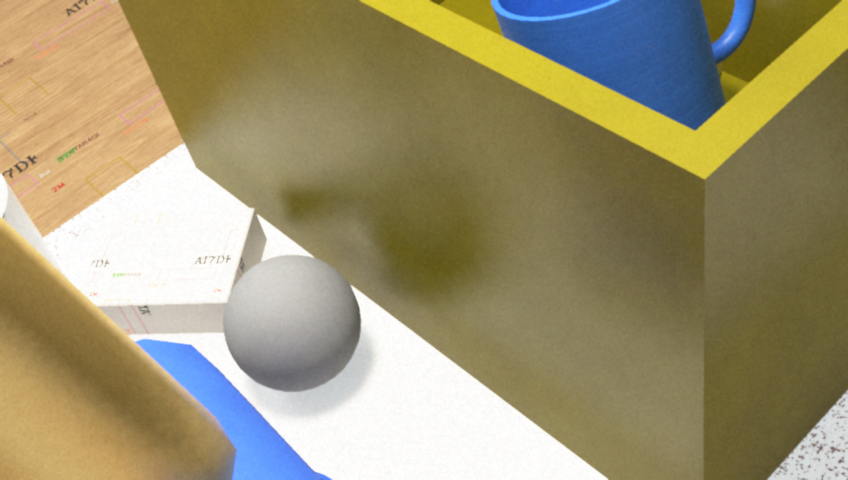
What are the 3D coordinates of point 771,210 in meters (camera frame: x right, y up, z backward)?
(0.107, 0.009, -0.344)

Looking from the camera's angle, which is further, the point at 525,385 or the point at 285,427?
the point at 285,427

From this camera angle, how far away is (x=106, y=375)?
0.997ft

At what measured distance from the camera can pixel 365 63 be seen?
41.4 cm

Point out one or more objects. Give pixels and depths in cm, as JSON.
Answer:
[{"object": "box", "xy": [172, 268], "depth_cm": 59.0}]

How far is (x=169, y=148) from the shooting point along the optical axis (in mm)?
1748

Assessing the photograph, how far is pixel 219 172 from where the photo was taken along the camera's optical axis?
25.59 inches

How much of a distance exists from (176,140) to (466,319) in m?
1.338

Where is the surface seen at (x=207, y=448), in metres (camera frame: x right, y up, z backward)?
(-0.069, -0.066, -0.354)

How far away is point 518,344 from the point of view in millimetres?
472

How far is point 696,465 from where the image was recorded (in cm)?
41.6

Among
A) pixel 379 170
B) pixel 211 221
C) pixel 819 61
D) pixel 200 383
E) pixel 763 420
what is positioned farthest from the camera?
pixel 211 221

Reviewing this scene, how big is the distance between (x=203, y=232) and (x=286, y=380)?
12.3 cm

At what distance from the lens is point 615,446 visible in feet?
1.517

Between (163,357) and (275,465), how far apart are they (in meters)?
0.066

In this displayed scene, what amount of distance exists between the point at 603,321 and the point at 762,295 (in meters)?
0.057

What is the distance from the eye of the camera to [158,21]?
1.847 feet
